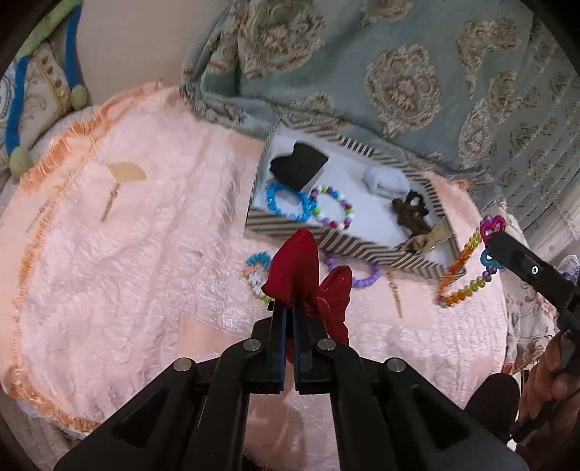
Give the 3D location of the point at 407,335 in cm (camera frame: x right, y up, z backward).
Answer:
(13.8, -10.8, -21.9)

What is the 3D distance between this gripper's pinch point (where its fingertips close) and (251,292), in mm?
77

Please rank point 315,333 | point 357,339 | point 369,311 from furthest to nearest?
point 369,311
point 357,339
point 315,333

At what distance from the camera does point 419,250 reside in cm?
27.3

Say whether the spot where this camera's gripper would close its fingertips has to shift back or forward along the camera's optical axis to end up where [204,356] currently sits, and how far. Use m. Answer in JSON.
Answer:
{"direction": "forward", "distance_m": 0.022}

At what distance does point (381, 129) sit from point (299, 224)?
358 mm

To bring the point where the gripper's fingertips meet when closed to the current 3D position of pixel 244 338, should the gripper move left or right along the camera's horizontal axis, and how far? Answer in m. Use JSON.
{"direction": "left", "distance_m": 0.038}

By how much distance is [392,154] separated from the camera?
0.427 meters

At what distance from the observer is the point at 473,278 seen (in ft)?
1.079

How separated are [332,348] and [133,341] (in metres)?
0.161

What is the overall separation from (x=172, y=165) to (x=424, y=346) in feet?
1.319

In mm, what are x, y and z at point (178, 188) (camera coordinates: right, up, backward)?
(-138, 67, -245)

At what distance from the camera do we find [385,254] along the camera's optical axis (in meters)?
0.239

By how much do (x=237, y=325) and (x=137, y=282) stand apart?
99 millimetres

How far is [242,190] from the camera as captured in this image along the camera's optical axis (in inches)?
10.53

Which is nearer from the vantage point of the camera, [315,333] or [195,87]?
[315,333]

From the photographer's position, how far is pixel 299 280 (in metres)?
0.116

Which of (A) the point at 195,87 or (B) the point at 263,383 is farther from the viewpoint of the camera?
(A) the point at 195,87

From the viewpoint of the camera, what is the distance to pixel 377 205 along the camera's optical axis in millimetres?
329

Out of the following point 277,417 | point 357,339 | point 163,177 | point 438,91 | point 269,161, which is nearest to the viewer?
point 277,417

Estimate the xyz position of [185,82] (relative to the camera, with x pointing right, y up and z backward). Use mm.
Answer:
(-200, 307, -306)

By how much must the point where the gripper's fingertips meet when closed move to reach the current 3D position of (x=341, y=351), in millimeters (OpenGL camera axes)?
(19, -6, 55)

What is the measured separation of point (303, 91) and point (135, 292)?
440 millimetres

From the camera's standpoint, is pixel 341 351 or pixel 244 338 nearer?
pixel 341 351

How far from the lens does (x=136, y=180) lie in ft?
0.765

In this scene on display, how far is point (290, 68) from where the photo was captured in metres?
0.336

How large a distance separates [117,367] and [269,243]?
7.61 inches
